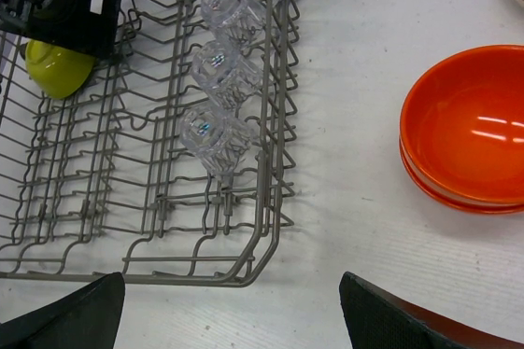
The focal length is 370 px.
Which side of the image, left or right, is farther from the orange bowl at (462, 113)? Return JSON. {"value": "left"}
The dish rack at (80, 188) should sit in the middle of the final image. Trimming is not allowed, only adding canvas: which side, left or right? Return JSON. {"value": "left"}
